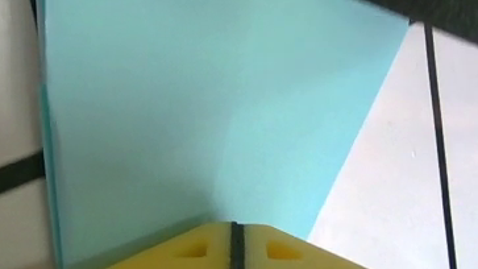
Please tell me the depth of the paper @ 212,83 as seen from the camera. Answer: ~9 cm
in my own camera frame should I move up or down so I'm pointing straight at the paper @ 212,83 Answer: Up
